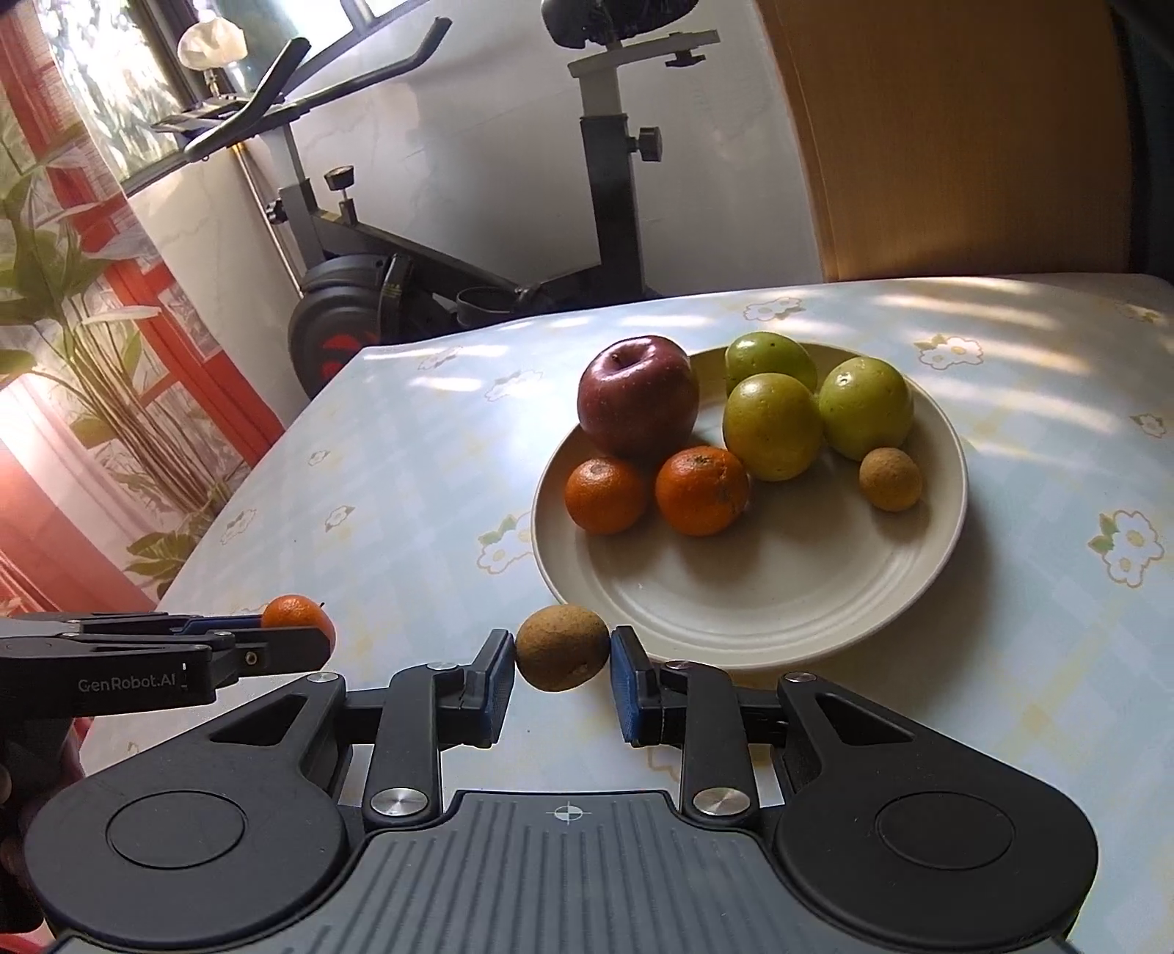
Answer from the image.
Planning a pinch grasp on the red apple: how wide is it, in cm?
5.8 cm
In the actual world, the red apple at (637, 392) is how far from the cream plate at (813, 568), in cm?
10.9 cm
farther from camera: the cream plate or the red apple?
The red apple
